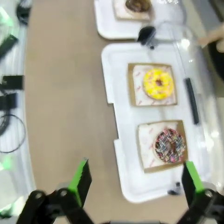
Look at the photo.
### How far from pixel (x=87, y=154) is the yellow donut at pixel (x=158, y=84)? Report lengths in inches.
11.0 inches

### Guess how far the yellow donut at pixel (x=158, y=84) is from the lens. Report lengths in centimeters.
47.5 centimeters

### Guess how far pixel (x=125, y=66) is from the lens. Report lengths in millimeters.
480 millimeters

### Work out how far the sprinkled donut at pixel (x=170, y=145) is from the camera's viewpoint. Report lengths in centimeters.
43.6 centimeters

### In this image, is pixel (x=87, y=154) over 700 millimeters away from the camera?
nope

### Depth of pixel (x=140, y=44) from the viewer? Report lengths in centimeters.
49.3 centimeters

